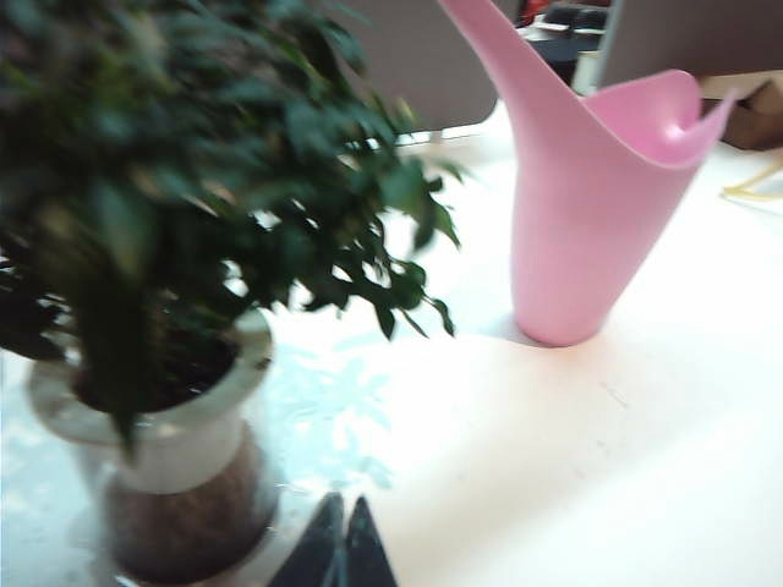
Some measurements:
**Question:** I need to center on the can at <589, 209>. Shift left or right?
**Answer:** Right, that's it.

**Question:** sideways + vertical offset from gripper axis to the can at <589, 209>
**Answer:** Shift 13.7 cm right and 5.7 cm down.

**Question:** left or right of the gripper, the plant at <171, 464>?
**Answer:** From what I can see, left.

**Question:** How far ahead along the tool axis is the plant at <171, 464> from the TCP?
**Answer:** 12.5 cm or so.

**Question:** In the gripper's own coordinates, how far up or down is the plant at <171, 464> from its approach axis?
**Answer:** It's 11.8 cm down.

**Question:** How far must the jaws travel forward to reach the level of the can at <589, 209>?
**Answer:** 30.5 cm in the pointing direction.

